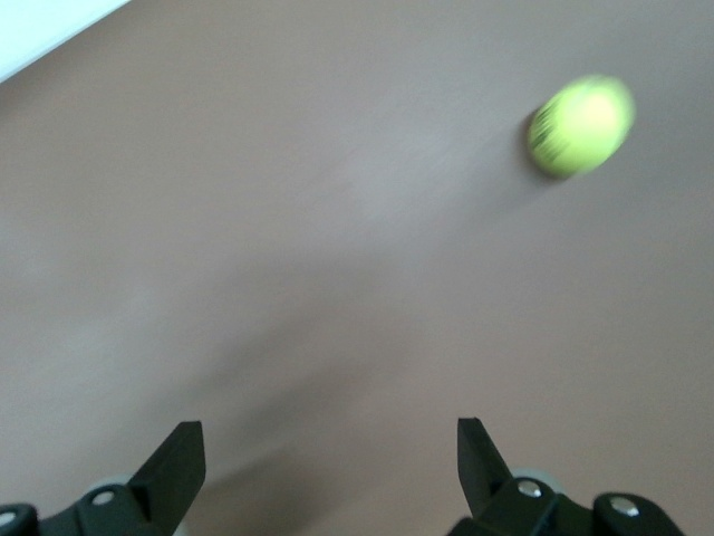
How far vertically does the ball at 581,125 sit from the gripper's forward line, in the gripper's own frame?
Up 15.1cm

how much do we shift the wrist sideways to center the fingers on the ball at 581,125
Right 18.5cm

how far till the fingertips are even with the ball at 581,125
18.5cm

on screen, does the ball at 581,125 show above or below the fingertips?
Above

